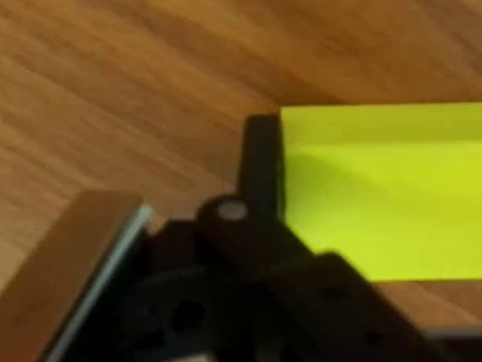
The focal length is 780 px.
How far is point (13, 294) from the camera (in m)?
0.099
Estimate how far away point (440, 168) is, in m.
0.149
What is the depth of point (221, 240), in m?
0.112
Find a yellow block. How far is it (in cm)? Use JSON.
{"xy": [436, 209], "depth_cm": 15.1}
